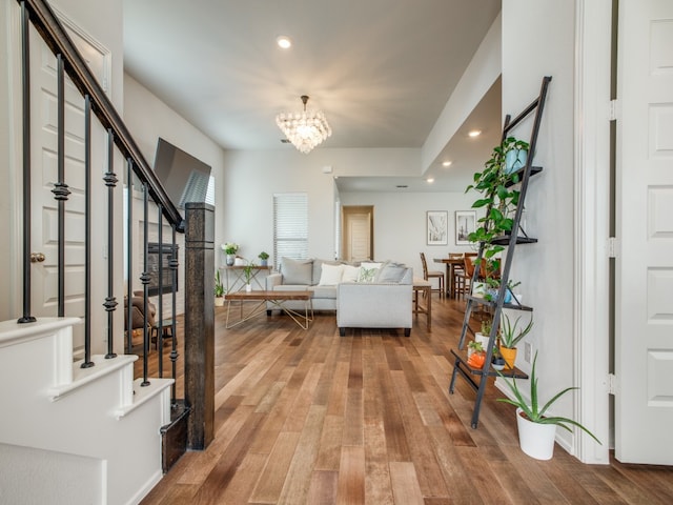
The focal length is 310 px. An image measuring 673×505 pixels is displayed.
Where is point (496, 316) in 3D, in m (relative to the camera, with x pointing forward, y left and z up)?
(1.72, -0.90, -0.36)

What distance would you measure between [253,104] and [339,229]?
3913 mm

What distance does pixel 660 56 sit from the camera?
1.40 metres

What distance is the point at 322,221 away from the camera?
6.27 meters

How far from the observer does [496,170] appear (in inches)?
78.7

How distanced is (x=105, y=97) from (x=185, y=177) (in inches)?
159

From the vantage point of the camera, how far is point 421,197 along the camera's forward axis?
8.20 meters

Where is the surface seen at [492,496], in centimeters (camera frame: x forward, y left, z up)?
(122, -62, -97)

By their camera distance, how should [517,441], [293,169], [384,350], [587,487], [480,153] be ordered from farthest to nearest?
[293,169] → [480,153] → [384,350] → [517,441] → [587,487]

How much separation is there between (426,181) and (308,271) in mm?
3452

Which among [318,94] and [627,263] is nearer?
[627,263]

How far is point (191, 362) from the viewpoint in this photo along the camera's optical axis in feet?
4.78

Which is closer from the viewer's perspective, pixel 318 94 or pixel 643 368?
pixel 643 368

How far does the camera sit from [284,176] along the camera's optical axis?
20.8 ft

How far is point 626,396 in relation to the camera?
140 centimetres

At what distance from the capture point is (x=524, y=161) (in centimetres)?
181

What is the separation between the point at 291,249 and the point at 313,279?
109 centimetres

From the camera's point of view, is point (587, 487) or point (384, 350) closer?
point (587, 487)

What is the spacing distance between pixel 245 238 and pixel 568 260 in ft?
18.8

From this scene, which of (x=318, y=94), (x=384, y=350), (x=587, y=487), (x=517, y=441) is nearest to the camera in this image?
(x=587, y=487)

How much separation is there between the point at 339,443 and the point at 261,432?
0.43 meters

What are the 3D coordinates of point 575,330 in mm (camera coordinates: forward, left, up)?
(1460, -1138, -373)

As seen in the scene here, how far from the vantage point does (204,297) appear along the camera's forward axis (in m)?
1.47
